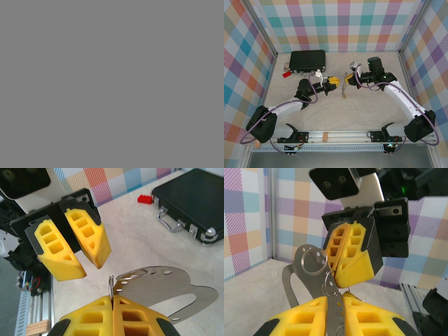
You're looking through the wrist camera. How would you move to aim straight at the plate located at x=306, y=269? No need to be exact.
3 cm to the left, 0 cm up
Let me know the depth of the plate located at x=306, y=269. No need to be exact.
13 cm
